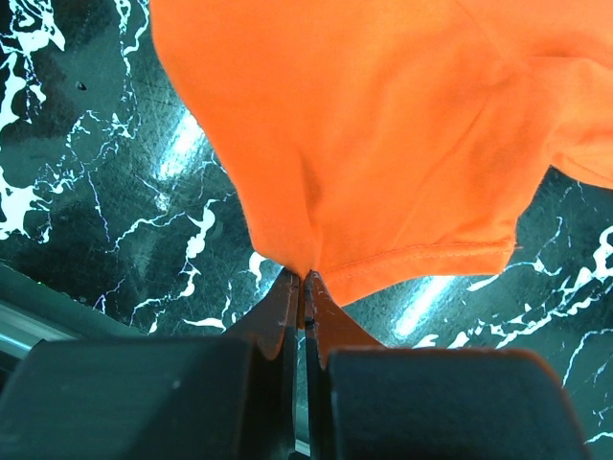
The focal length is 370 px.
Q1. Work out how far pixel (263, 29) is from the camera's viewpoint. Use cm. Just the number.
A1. 15.4

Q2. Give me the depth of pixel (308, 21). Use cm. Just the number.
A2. 15.4

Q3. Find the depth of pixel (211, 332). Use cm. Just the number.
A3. 21.1

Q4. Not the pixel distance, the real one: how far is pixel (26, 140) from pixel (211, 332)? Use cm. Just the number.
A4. 13.2

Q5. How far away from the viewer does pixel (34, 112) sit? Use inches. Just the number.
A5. 6.7

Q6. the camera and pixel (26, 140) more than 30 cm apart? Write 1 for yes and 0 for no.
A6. 0

